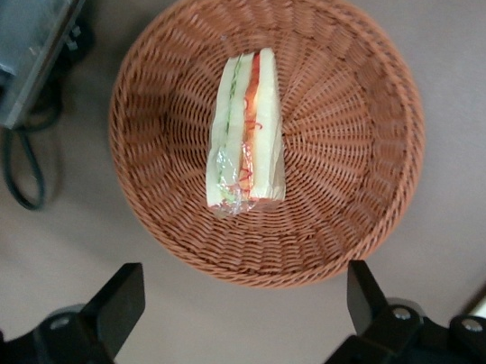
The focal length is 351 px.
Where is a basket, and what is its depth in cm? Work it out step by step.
Position in the image: (360, 112)
Edges: (109, 132), (424, 132)
Size in the image = 424 - 109 = 315 px
Real size: about 29.0 cm
Distance from the camera = focal length * real size / size in the image = 351 * 29.0 / 315 = 32.3 cm
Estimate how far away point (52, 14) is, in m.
0.28
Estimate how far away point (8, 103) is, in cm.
30.2
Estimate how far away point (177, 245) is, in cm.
35.5
